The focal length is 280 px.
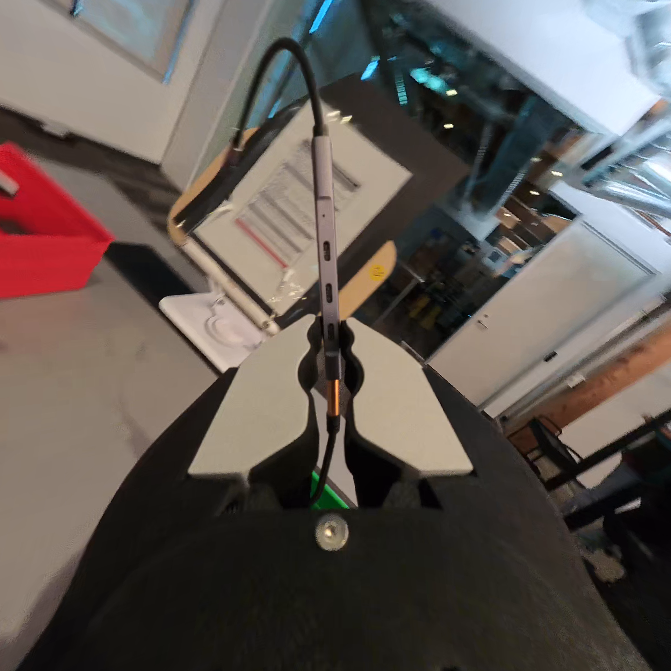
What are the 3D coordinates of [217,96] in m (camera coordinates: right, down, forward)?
(-1.125, -2.288, 2.693)

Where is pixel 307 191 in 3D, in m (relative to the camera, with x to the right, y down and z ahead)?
(-0.044, -0.224, 0.438)

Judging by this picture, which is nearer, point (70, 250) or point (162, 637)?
point (162, 637)

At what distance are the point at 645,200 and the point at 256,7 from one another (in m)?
3.78

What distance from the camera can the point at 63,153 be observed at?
207.9cm

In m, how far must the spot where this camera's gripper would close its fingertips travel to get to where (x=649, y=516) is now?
2.93

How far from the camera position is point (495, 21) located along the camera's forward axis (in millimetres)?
1992

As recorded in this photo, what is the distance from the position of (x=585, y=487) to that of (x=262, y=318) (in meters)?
6.07

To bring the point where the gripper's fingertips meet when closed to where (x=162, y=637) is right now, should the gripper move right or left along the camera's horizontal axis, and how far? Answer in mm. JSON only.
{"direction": "left", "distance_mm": 23}

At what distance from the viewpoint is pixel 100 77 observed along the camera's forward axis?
7.375 feet

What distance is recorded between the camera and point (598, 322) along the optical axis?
10.532 ft

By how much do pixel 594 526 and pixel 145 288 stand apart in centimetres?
319.0

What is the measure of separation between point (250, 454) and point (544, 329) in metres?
4.27

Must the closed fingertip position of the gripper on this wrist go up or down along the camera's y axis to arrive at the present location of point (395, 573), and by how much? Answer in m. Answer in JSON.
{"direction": "down", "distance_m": 0.045}

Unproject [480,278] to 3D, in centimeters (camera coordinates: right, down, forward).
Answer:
(192.4, -76.1, 374.8)

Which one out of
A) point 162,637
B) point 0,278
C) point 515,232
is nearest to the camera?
point 162,637

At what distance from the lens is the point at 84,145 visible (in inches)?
93.86

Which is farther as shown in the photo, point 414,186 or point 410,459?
point 414,186

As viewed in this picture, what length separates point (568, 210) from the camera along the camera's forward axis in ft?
10.33

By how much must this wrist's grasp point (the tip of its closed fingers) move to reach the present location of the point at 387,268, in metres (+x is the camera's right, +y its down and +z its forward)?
(0.080, -0.095, 0.280)

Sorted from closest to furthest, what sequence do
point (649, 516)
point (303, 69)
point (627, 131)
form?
point (303, 69) < point (649, 516) < point (627, 131)

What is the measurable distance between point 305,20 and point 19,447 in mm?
4789

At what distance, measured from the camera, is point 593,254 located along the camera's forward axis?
3142 millimetres

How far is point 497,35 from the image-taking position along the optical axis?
6.577ft

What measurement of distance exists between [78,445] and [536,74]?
10.092ft

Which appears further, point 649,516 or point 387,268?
point 649,516

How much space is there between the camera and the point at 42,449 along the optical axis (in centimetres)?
27.4
